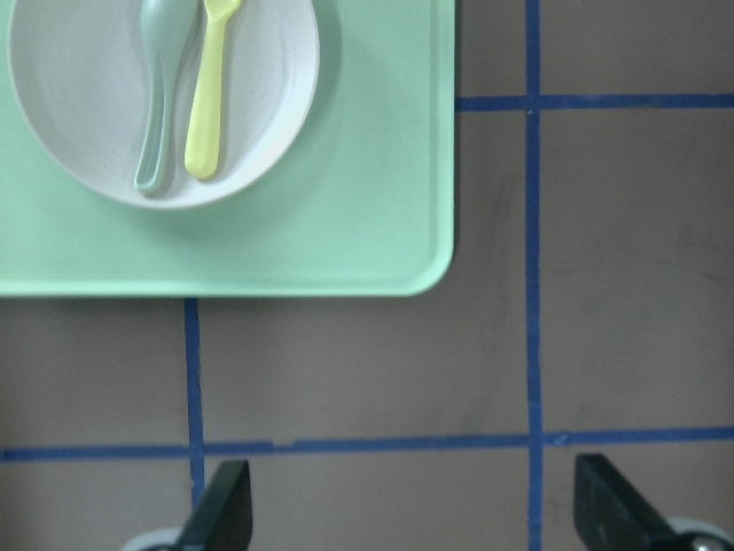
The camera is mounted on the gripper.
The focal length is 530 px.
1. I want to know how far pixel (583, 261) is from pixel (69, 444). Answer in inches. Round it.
15 in
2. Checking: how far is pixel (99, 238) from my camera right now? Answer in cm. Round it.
37 cm
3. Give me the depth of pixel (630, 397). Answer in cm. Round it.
39 cm
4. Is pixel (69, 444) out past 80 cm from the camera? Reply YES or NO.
NO
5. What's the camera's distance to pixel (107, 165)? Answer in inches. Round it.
14 in
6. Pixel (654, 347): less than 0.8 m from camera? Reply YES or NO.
YES
